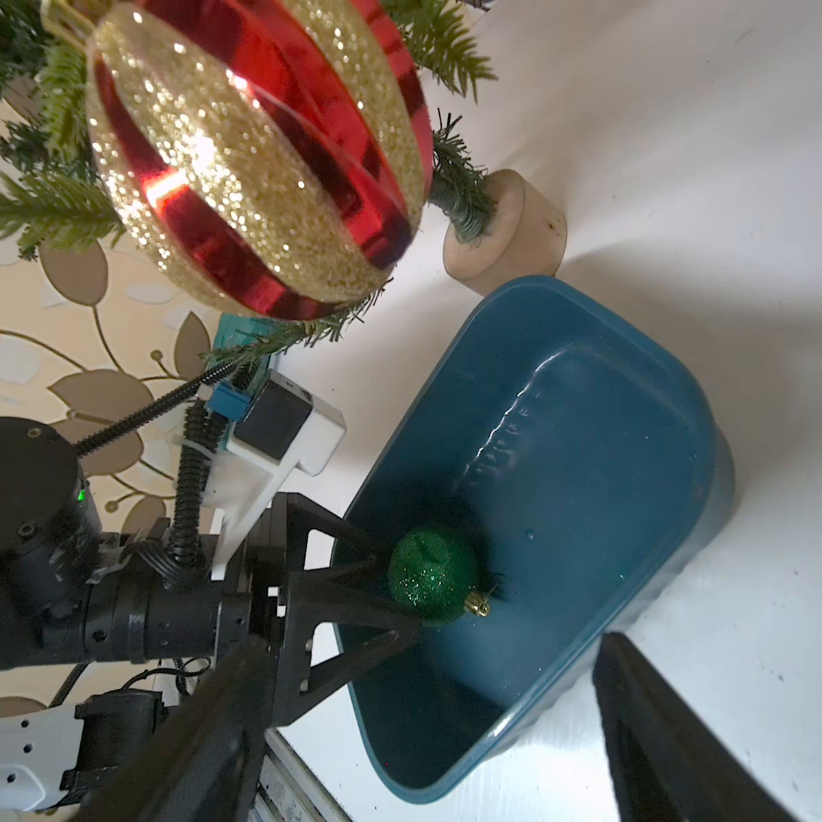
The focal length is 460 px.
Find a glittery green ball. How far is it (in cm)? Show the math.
Position in the image: (436, 566)
Endpoints: (393, 553), (468, 593)
Size in pixels = √((468 − 393)² + (593 − 553)²) = 85 px
Physical size ≈ 5.3 cm
Depth = focal length × physical size ÷ size in pixels = 460 × 5.3 ÷ 85 = 28.7 cm
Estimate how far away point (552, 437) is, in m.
0.286
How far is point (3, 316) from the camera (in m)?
0.664
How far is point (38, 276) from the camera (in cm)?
69.1
